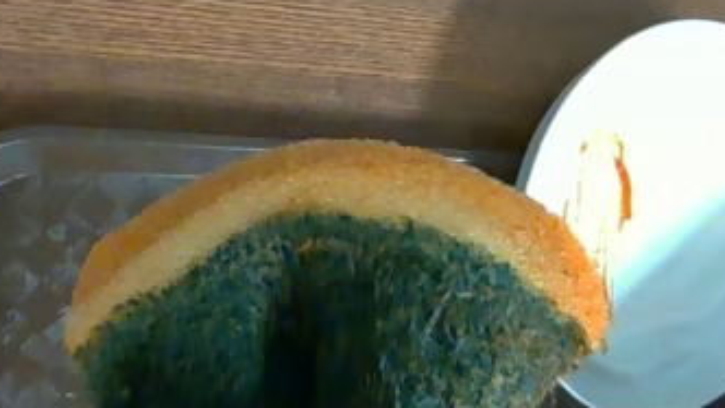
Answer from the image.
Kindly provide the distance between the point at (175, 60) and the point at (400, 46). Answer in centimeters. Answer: 10.0 centimeters
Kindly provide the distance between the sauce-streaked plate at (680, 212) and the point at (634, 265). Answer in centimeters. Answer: 4.0 centimeters
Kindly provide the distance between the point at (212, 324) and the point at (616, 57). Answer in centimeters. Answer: 29.9 centimeters
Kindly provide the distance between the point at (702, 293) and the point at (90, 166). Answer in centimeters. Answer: 30.9 centimeters
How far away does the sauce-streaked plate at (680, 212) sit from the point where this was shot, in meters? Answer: 0.368 meters
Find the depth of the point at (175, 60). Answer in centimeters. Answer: 27.5 centimeters
